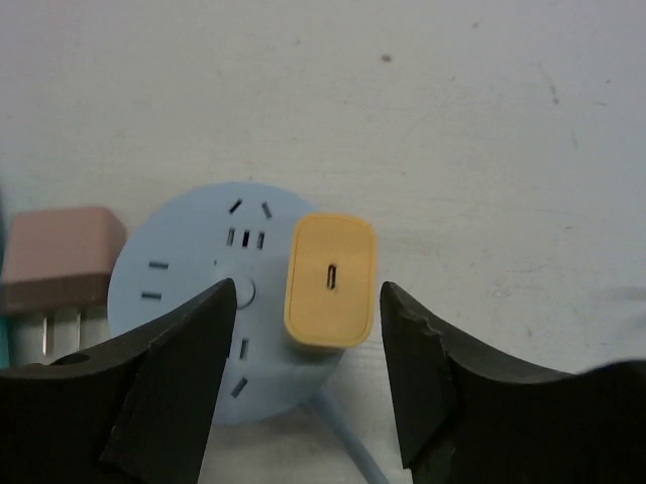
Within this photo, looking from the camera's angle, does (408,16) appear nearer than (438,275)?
No

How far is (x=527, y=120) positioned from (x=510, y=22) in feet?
0.264

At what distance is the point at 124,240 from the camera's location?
0.185m

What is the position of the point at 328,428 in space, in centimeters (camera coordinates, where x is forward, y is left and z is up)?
(17.4, -0.2, -8.0)

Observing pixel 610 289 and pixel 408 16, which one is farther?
pixel 408 16

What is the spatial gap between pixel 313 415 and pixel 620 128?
25.7 centimetres

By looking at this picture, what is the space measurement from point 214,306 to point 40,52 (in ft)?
0.652

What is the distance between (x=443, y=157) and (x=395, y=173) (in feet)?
0.105

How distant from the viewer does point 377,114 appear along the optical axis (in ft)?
0.756

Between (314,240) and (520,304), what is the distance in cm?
13.4

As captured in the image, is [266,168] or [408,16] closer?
[266,168]

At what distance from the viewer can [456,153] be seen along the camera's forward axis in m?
0.228

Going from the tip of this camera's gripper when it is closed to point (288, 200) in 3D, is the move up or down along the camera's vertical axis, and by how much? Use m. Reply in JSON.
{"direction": "up", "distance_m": 0.038}

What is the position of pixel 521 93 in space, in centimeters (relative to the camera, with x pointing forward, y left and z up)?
(24.9, -12.6, 9.8)

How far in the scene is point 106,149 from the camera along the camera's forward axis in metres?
0.203

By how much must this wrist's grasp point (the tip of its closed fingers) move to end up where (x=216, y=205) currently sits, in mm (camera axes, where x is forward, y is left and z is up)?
(21, 40, 35)

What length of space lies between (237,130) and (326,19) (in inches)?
3.95

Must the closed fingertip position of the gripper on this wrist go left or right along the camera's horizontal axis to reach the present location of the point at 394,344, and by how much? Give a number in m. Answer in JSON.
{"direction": "right", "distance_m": 0.029}

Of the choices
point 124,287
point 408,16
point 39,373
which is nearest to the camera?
point 39,373

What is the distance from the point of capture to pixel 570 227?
0.726ft

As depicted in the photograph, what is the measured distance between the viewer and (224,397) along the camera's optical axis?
0.146 metres

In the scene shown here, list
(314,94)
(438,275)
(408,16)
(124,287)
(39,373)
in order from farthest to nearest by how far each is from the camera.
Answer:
(408,16), (314,94), (438,275), (124,287), (39,373)

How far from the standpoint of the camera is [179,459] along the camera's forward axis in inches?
3.84

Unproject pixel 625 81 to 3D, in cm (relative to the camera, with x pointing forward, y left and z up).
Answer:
(26.4, -20.4, 11.3)

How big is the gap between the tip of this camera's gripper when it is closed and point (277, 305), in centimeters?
1.7

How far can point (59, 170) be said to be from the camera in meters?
0.197

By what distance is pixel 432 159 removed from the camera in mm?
225
